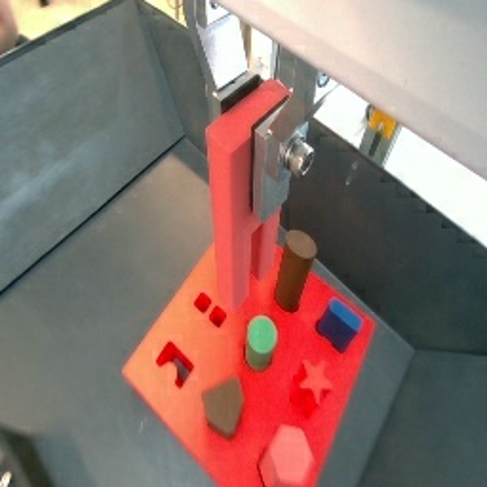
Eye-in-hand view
> I'm about to grab the green peg. How wide is it in centimetres?
3.3 cm
> Looking at this photo, what's the depth of the green peg in centimetres?
32.3 cm
> Find the depth of the red star. Measure in centimetres.
30.6 cm
